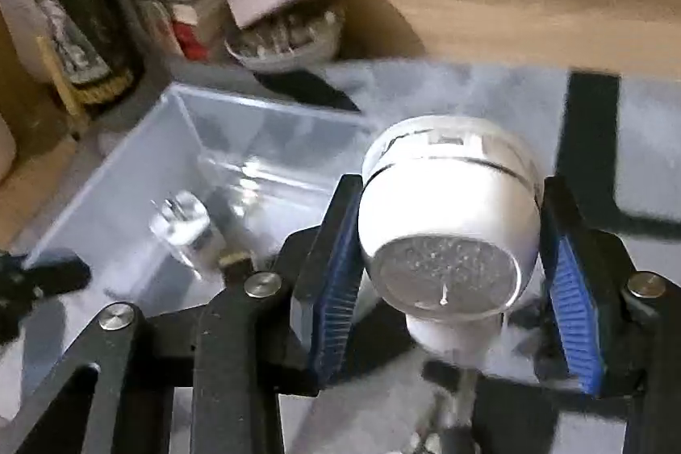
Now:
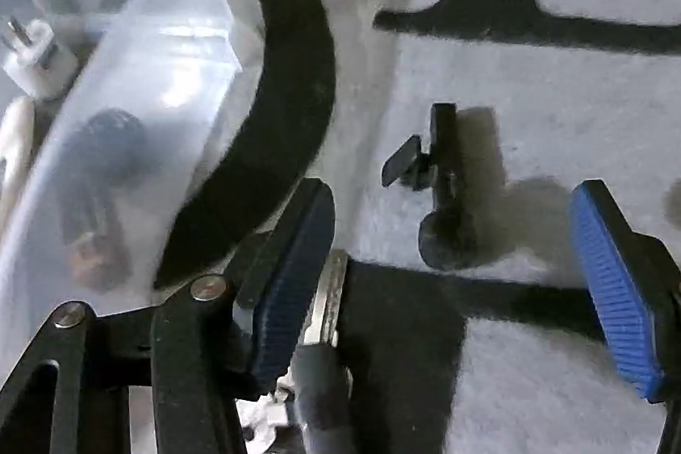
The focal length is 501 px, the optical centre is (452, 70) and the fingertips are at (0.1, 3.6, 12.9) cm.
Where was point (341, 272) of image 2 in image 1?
[474, 383]
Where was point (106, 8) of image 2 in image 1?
[255, 154]
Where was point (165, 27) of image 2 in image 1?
[309, 183]
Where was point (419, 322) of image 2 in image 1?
[527, 415]
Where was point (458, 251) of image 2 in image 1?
[560, 370]
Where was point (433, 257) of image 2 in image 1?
[543, 373]
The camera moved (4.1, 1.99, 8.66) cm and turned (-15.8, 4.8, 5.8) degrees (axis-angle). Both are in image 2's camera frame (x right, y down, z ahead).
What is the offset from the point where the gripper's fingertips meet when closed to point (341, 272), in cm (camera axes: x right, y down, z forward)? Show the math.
Same point in image 1: (474, 383)
Lens distortion: too large to triangulate
Depth by eye ≈ 15.5 cm
Right of the camera ≈ -3.7 cm
Down from the camera ≈ 6.8 cm
From the fingertips = (right, down, depth) - fingertips = (-3.7, 6.8, 15.5) - (0.1, 3.6, 12.9) = (-3.8, 3.2, 2.6) cm
Between the fingers? no
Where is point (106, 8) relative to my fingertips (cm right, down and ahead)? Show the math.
Same point in image 1: (255, 154)
Lens distortion: too large to triangulate
Depth by eye ≈ 21.6 cm
Right of the camera ≈ -18.3 cm
Down from the camera ≈ -3.3 cm
From the fingertips = (right, down, depth) - fingertips = (-18.3, -3.3, 21.6) - (0.1, 3.6, 12.9) = (-18.4, -6.9, 8.7) cm
Between the fingers? no
